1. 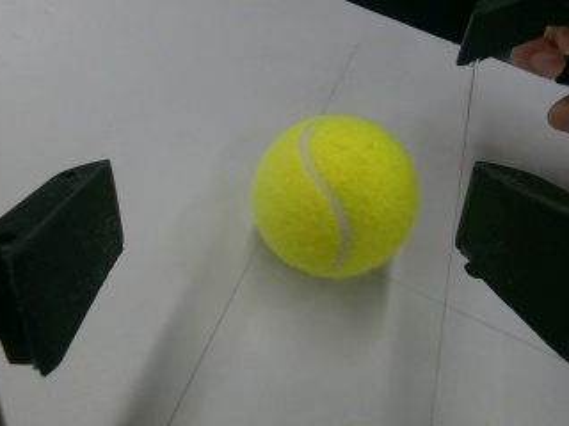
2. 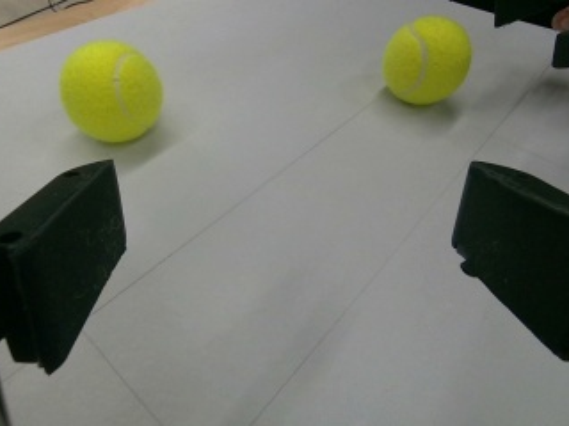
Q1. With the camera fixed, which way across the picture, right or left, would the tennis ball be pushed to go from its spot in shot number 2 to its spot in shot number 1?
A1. right

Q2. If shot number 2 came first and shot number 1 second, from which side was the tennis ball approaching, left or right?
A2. left

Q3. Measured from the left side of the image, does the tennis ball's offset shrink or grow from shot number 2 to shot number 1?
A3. grow

